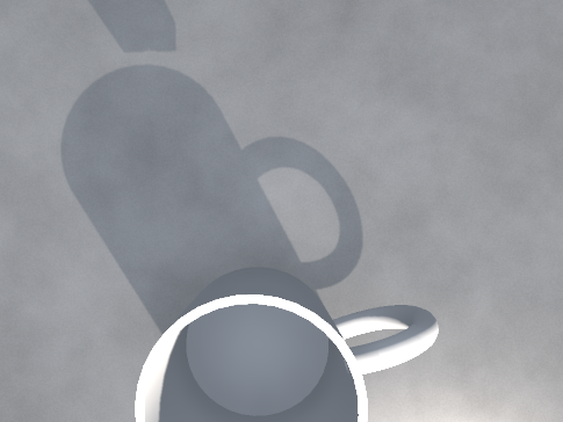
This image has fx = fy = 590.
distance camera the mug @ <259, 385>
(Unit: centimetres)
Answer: 28.1
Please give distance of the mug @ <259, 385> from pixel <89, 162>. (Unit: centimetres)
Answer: 13.6
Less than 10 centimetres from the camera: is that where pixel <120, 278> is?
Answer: No
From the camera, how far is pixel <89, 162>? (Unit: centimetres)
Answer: 28.4
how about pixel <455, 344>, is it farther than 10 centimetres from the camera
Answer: Yes
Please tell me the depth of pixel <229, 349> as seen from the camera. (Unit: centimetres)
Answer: 28.1
